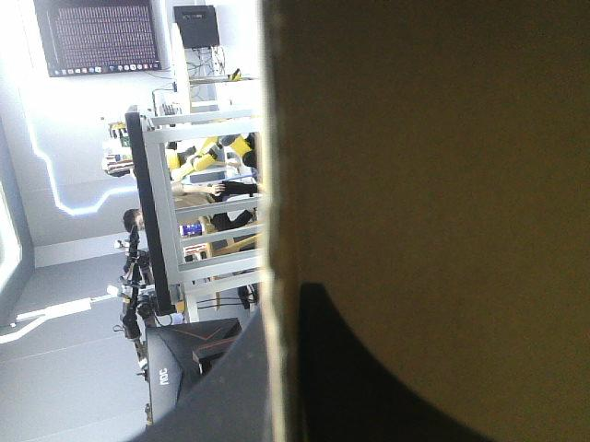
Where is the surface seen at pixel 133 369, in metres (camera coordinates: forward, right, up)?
(3.206, -1.102, -1.199)

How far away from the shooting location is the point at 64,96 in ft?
13.974

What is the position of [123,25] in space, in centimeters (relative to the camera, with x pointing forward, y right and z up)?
(426.7, -156.1, 160.9)

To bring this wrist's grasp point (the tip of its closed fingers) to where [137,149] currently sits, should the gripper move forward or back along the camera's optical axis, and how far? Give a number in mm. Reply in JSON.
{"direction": "forward", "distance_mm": 1152}

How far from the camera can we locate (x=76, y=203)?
4.551 m

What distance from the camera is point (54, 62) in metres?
4.171

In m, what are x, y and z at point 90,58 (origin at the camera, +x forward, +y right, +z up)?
(4.260, -1.856, 1.298)

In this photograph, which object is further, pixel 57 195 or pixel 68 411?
pixel 57 195

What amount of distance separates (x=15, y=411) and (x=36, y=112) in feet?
8.445

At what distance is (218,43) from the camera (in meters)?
4.114

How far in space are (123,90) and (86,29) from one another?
605 millimetres

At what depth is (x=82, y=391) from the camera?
119.85 inches

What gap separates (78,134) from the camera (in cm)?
437.5

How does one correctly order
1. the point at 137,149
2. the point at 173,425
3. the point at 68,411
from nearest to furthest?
the point at 173,425
the point at 137,149
the point at 68,411

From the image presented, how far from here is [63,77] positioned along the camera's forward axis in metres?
4.221

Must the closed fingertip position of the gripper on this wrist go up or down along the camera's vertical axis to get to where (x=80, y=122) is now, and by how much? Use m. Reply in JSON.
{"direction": "up", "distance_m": 0.756}

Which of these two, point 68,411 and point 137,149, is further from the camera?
point 68,411

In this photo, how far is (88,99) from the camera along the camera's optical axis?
4.328m

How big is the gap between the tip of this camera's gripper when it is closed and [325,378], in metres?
0.045

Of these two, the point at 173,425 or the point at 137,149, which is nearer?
the point at 173,425

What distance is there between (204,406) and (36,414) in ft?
11.504

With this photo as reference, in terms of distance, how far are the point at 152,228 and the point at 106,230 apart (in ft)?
12.123

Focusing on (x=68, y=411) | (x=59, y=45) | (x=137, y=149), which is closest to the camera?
(x=137, y=149)

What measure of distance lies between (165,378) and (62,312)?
8.885 ft

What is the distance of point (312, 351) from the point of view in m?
0.085

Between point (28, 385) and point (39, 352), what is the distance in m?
0.314

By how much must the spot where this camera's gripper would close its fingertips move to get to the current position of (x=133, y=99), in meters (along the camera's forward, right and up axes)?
(4.315, -1.531, 0.986)
